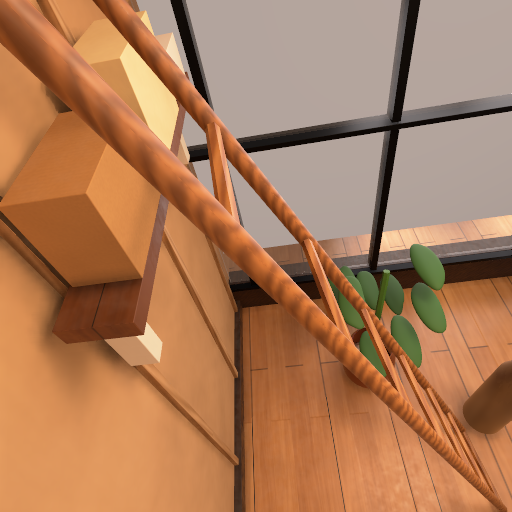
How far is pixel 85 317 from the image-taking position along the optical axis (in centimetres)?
66.7

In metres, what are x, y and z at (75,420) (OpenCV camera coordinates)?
(-0.384, 0.350, 0.754)

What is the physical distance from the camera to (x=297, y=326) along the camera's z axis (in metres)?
2.816

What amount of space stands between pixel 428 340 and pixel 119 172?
2.557 m

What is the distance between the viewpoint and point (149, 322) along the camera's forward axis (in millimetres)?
1195

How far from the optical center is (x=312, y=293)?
9.461 feet

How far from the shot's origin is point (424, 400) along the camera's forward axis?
1.301 metres

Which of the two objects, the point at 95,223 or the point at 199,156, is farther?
the point at 199,156

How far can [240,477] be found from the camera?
2100 millimetres

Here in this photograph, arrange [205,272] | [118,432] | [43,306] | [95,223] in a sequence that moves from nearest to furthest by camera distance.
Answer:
1. [95,223]
2. [43,306]
3. [118,432]
4. [205,272]

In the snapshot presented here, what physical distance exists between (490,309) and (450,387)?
732 mm

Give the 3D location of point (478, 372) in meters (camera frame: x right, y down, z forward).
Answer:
(1.498, 0.784, 2.384)

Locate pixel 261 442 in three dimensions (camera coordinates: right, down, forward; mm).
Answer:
(36, 1219, 2314)

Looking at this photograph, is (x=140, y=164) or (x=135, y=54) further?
(x=135, y=54)

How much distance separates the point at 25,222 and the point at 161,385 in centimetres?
75.3

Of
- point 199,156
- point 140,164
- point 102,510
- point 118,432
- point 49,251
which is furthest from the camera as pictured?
point 199,156

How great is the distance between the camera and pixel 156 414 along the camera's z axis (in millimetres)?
1155

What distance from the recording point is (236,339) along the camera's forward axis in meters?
2.692

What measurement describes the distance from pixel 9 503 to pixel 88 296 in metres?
0.349

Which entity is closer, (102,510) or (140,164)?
(140,164)

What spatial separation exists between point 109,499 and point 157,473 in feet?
0.953

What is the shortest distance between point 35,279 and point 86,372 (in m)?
0.257

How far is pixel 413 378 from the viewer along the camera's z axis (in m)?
1.360
